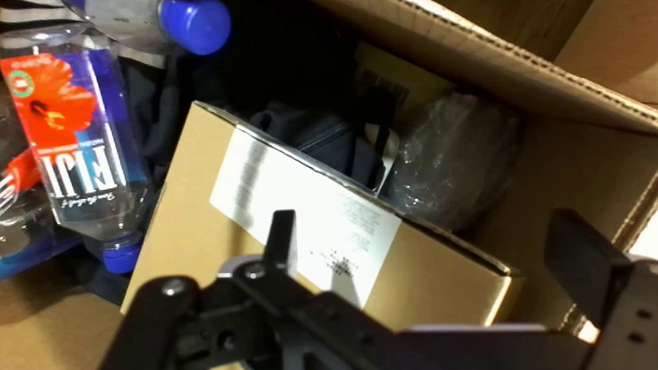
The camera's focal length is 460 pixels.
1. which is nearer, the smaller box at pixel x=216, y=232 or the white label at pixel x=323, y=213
The white label
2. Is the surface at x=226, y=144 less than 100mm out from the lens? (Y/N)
N
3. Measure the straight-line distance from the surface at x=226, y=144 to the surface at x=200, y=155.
25mm
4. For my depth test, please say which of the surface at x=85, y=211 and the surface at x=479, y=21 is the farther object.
The surface at x=479, y=21
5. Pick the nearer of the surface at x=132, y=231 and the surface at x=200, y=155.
The surface at x=200, y=155
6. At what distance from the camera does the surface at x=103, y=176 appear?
321mm
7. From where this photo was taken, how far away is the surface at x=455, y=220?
314mm
